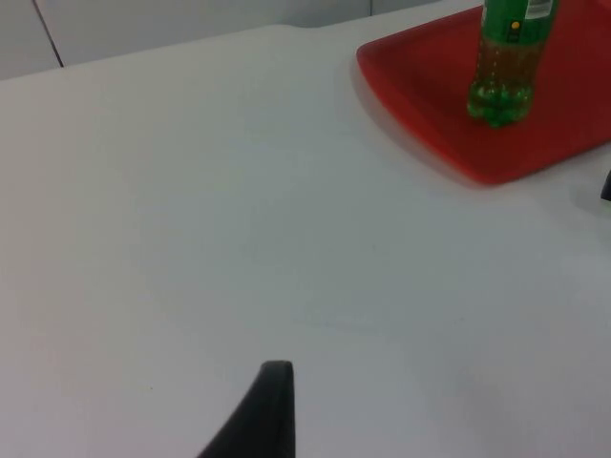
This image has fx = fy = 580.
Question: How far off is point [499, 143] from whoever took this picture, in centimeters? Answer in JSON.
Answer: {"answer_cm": 56.8}

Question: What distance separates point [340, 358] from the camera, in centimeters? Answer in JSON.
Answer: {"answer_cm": 43.4}

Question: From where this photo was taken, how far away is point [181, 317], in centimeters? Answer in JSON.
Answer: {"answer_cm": 46.4}

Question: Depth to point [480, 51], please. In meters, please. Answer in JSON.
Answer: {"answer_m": 0.546}

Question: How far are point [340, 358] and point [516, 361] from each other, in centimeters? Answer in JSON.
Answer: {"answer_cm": 12.6}

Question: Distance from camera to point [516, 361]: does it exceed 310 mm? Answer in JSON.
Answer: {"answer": true}

